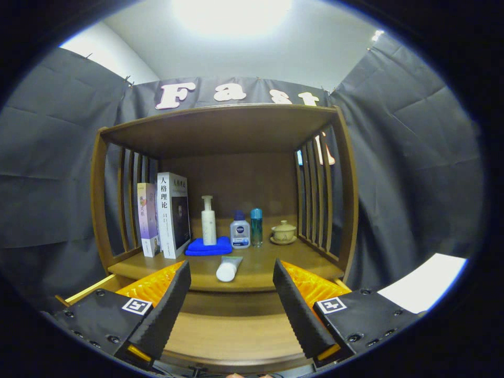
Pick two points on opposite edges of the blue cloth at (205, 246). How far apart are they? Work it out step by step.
Real size ≈ 12.3 cm
Endpoints: (187, 248), (230, 244)
Size in the image = √((230 - 187)² + (248 - 244)²) = 43 px
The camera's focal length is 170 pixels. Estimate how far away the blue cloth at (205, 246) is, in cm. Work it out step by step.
Distance from the camera = focal length · real size / size in the image = 170 · 12.3 / 43 = 48.6 cm
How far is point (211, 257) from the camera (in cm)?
43.5
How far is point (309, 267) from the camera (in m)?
0.322
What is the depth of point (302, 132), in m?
0.414
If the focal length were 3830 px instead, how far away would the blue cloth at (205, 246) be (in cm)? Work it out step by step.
Distance from the camera = focal length · real size / size in the image = 3830 · 12.3 / 43 = 1095.6 cm
